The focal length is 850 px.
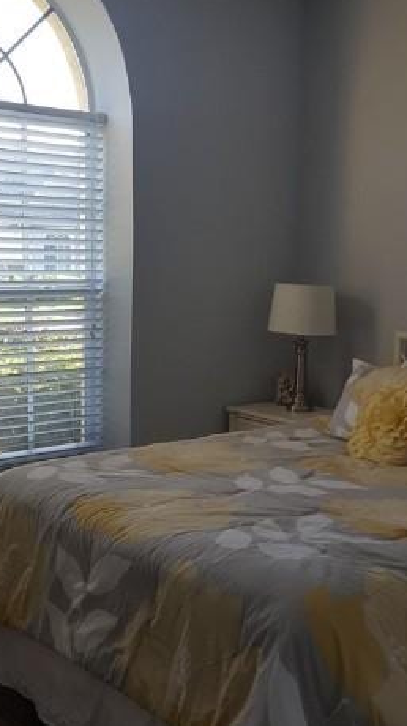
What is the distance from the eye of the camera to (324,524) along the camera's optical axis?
2.31 metres

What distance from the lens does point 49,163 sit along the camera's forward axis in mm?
3929

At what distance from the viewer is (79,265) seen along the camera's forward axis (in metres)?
4.09

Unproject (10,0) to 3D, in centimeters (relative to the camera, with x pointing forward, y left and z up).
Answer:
(385, 89, 166)

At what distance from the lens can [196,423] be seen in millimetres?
4337

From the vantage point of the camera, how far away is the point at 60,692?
2.46 metres

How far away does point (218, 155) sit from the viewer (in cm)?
426

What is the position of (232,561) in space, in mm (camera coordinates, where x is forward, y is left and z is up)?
(2025, -69, -468)

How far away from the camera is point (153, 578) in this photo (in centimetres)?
212

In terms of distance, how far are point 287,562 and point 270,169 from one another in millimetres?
2918

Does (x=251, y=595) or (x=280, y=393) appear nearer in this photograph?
(x=251, y=595)

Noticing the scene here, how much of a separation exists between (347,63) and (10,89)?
5.57 feet

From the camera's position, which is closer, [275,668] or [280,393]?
[275,668]

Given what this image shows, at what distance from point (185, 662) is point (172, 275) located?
245cm

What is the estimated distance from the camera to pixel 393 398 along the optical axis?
10.5 feet

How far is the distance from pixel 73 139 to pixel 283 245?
4.21 ft

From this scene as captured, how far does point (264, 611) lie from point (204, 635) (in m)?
0.18

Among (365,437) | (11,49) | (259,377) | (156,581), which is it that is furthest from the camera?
(259,377)

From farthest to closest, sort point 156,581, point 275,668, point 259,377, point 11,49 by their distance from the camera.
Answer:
point 259,377, point 11,49, point 156,581, point 275,668

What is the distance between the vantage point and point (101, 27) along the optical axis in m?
3.86

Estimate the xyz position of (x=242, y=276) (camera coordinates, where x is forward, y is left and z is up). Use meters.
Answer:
(4.44, -0.20, 0.45)

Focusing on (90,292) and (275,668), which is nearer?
(275,668)

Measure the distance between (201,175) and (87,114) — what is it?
63cm
